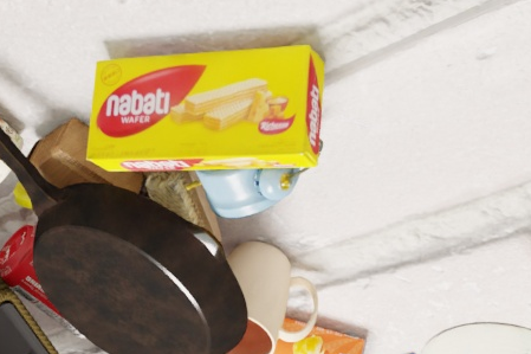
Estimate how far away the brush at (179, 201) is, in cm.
106.4
